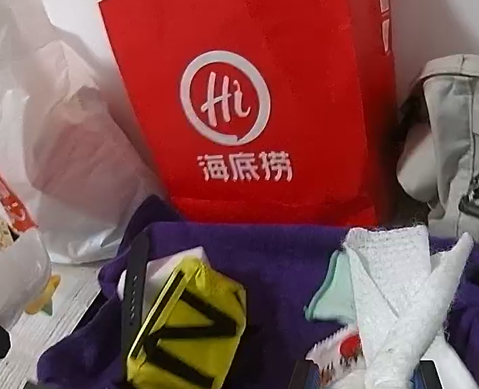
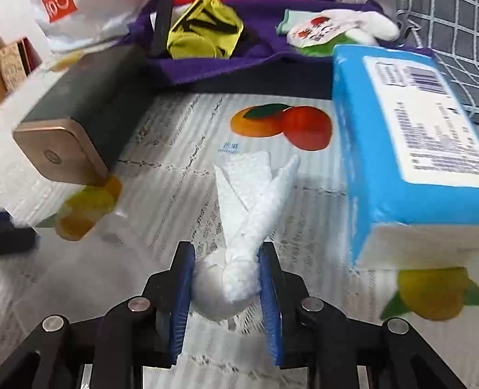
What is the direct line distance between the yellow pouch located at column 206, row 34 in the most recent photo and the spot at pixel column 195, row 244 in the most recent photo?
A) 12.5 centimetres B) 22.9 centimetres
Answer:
B)
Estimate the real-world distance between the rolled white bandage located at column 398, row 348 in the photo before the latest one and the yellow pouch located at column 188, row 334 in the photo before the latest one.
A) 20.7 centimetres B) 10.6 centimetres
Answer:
A)
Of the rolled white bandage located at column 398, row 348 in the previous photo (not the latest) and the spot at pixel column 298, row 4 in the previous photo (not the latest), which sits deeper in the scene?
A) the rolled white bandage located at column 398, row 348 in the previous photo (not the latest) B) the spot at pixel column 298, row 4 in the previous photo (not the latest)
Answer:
B)
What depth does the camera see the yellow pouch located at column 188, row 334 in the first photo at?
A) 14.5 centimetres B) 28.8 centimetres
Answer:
B)
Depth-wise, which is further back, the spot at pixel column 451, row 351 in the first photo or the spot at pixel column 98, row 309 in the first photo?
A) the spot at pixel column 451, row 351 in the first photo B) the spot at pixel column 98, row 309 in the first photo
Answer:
B)
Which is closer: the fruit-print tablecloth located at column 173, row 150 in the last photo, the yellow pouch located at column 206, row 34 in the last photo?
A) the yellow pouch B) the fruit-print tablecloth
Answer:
B)
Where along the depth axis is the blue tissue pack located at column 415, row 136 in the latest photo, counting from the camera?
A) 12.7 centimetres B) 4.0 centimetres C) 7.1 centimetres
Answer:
A)
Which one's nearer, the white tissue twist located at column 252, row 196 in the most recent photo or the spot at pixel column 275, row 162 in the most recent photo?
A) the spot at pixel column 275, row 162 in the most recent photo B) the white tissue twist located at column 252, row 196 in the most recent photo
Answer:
B)
